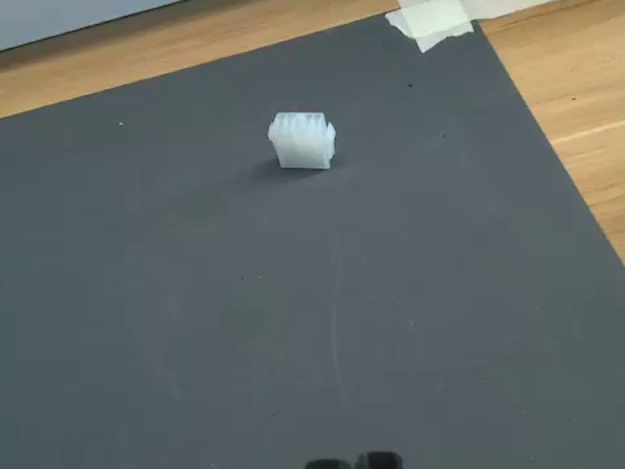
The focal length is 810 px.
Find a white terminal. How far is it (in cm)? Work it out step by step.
Pixel: (304, 140)
Edge pixels: (269, 141), (335, 141)
Span in pixels = 335 - 269 = 66 px
True span ~ 3.1 cm
Distance = focal length * true span / span in pixels = 810 * 3.1 / 66 = 38.0 cm
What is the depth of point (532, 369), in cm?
29.2
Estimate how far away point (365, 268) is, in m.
0.335
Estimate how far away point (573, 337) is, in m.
0.297
